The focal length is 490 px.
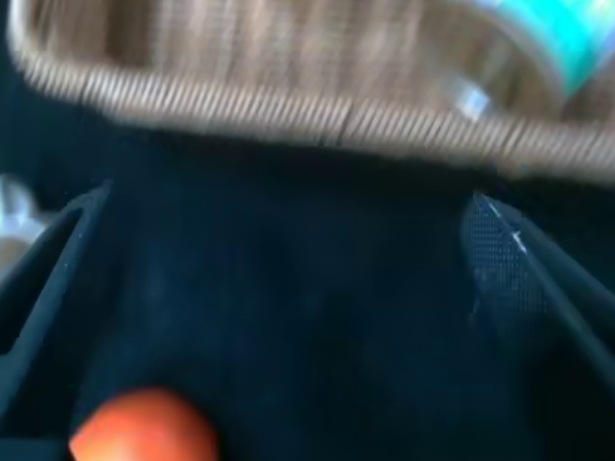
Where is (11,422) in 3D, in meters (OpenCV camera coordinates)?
(-0.044, 0.028, 0.067)

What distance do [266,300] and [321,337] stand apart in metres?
0.033

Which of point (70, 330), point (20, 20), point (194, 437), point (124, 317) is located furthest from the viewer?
point (124, 317)

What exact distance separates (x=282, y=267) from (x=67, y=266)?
157 mm

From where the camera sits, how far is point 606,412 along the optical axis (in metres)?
0.086

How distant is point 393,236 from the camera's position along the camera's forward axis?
9.50 inches

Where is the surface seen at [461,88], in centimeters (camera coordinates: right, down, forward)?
(6.7, -6.2, 21.9)

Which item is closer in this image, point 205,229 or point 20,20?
point 20,20

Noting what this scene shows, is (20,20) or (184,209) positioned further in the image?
(184,209)

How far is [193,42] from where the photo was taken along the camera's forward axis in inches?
9.16

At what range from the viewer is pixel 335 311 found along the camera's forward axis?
245 millimetres

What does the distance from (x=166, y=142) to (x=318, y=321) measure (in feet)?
0.391

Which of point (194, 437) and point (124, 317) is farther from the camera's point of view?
point (124, 317)

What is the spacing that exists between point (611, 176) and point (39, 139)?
0.280 meters

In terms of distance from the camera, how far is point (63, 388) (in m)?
0.083

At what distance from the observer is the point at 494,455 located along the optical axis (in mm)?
247

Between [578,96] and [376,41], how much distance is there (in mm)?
93

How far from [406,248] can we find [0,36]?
0.238 m

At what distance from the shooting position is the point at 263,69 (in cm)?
23.3

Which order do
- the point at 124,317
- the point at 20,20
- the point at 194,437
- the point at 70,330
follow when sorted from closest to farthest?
the point at 70,330 < the point at 20,20 < the point at 194,437 < the point at 124,317

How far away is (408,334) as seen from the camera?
0.802 ft

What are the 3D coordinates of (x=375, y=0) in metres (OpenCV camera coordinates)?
(0.031, -0.107, 0.229)

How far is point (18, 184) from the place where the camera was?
24.4 centimetres
